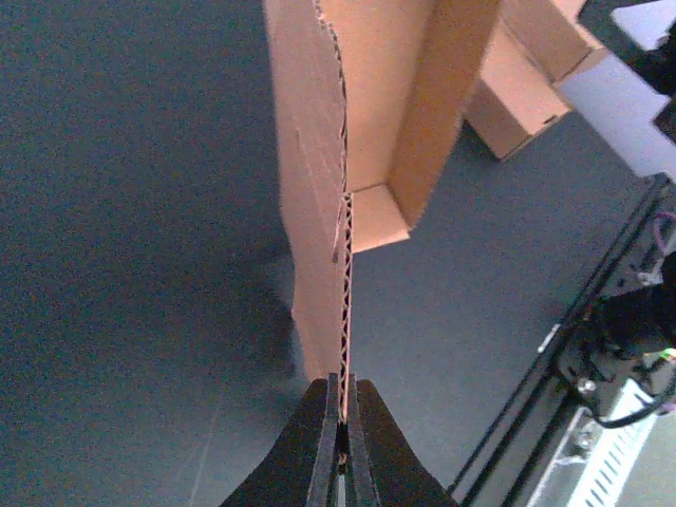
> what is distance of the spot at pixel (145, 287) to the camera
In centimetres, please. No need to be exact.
30 centimetres.
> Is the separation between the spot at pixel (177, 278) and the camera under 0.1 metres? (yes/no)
No.
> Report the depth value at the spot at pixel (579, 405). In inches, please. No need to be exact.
15 inches.
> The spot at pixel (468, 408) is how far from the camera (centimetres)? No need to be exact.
35 centimetres.
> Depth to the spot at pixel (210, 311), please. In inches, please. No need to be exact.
12 inches.
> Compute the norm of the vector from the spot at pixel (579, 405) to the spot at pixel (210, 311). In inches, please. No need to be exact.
14 inches.
